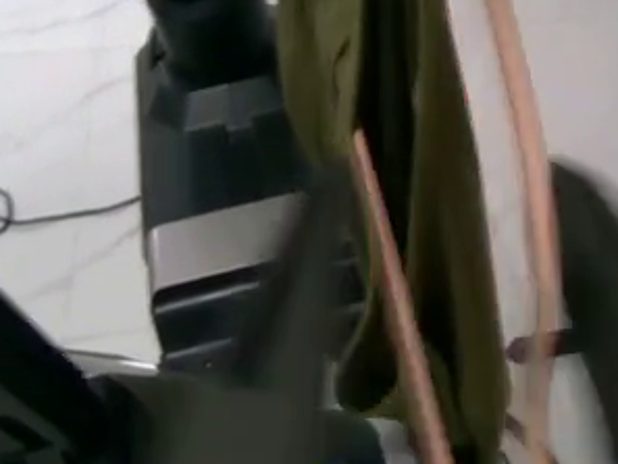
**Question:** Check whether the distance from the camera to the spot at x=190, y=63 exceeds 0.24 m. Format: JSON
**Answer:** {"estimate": true}

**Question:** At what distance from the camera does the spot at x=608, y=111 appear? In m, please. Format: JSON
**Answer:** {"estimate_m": 1.499}

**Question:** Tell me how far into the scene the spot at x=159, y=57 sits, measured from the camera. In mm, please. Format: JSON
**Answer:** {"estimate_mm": 534}

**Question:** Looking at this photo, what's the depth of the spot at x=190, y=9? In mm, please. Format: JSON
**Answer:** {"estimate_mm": 477}

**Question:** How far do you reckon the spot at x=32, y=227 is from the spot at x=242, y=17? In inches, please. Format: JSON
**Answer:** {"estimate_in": 38.3}

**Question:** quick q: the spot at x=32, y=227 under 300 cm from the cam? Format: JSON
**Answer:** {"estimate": true}

